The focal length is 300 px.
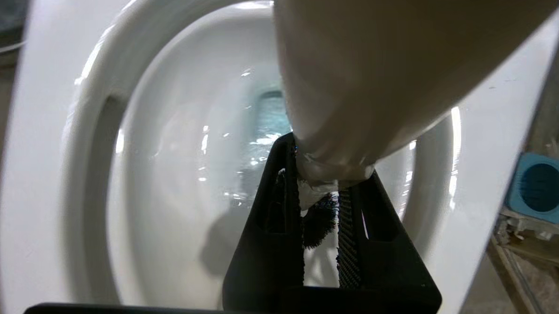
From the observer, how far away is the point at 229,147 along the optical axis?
38.6 centimetres

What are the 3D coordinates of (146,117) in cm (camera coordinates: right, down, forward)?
(-12.9, -3.8, 29.8)

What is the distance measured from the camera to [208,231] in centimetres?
35.7

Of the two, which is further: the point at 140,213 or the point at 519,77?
the point at 140,213

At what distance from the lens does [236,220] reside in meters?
0.38

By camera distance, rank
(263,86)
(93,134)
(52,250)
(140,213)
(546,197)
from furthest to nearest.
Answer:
(546,197)
(263,86)
(140,213)
(93,134)
(52,250)

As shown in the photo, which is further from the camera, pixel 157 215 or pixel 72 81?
pixel 157 215

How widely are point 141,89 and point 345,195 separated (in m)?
0.24

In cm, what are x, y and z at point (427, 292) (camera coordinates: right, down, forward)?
(3.4, 3.2, 6.9)

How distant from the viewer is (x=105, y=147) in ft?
0.85

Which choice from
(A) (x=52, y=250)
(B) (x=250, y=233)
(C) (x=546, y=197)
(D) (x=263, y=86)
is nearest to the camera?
(B) (x=250, y=233)

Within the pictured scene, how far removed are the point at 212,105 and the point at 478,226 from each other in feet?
0.94

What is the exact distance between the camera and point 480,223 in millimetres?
234

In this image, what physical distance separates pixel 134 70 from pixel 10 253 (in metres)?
0.16

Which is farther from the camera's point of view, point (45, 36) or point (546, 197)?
point (546, 197)

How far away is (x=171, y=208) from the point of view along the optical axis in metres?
0.34

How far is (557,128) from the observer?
1.983 feet

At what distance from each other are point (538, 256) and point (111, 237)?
66.8 cm

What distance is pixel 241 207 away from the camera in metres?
0.38

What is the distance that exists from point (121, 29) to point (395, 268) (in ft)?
0.78

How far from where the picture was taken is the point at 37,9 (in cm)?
21.9

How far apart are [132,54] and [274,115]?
20.1 centimetres

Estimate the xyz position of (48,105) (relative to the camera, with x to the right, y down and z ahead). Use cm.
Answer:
(-16.4, -3.7, 21.9)
